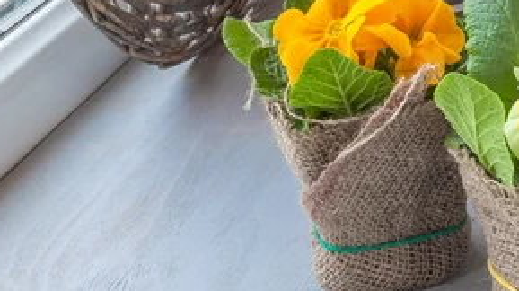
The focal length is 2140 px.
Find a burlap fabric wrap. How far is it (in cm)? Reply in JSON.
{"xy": [379, 194], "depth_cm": 104.3}
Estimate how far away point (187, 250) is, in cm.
114.4
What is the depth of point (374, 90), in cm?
103.4
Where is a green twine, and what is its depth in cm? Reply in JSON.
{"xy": [388, 243], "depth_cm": 107.4}
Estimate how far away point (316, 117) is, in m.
1.044
